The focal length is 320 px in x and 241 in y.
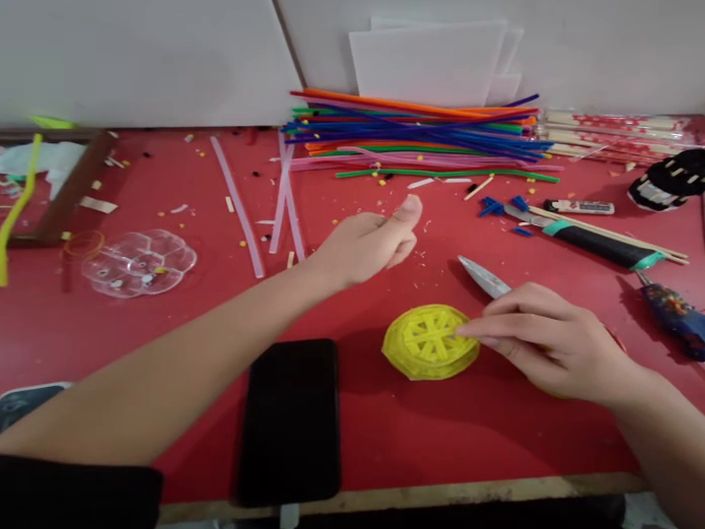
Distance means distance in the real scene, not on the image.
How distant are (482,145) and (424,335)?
341 mm

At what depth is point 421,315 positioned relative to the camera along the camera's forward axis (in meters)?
0.226

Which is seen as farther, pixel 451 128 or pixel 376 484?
pixel 451 128

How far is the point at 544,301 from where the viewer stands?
0.641ft

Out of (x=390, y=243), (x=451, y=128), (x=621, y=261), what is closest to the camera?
(x=390, y=243)

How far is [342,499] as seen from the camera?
25.0cm

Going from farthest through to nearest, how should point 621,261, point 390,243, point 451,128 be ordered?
1. point 451,128
2. point 621,261
3. point 390,243

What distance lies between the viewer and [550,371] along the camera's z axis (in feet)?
0.612

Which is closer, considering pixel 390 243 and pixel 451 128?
pixel 390 243

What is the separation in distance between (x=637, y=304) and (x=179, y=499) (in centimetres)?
47.3

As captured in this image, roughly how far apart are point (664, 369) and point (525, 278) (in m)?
0.173

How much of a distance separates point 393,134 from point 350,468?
1.539 ft

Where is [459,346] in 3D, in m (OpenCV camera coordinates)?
(0.075, 0.076, 0.209)

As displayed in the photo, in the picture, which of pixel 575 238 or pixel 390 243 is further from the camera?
pixel 575 238

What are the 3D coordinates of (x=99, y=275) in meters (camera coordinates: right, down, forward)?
(-0.261, 0.017, 0.396)

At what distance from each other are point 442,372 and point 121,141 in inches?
22.82

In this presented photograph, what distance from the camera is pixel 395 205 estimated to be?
0.394 meters

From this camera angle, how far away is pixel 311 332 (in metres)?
0.321

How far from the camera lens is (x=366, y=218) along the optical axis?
263mm

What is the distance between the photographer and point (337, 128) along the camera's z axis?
42.6 centimetres

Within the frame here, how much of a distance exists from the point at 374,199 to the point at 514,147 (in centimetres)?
20.1

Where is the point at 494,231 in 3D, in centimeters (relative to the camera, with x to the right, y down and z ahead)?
(17.0, -5.3, 35.7)

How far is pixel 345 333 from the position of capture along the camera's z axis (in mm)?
318
